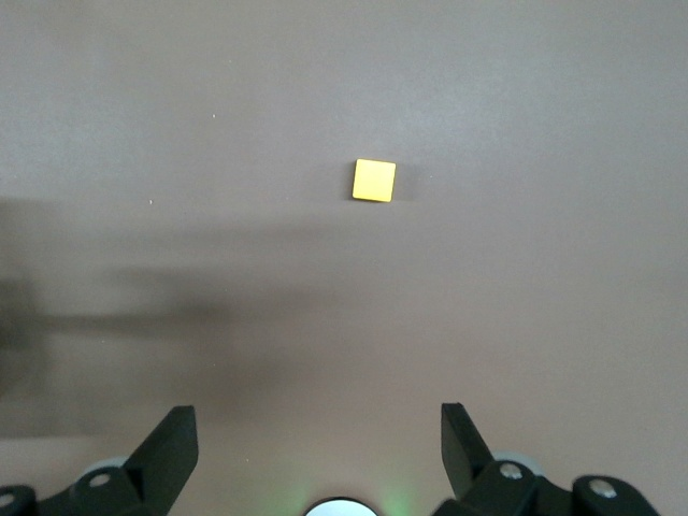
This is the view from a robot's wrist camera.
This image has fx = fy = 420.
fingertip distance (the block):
16.4 in
